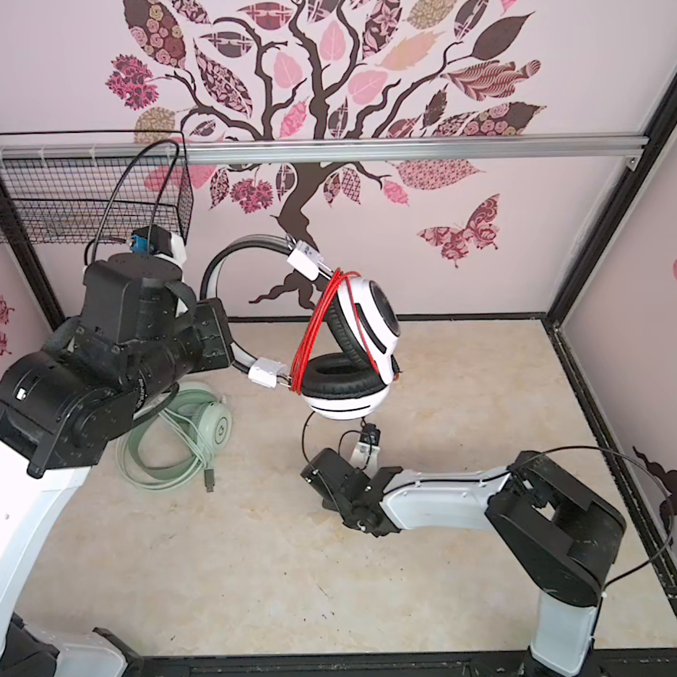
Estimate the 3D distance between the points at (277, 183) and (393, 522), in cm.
67.5
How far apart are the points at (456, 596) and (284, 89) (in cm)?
88.4
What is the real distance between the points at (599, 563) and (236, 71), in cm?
84.4
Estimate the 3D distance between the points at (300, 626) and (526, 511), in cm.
46.6
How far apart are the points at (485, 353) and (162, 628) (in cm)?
84.2
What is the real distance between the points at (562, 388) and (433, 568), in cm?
50.7
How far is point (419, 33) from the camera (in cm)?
81.3
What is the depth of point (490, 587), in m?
0.854
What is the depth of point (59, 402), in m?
0.357
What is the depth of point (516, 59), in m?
0.850
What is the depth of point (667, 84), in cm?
87.2
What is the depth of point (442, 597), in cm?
84.6
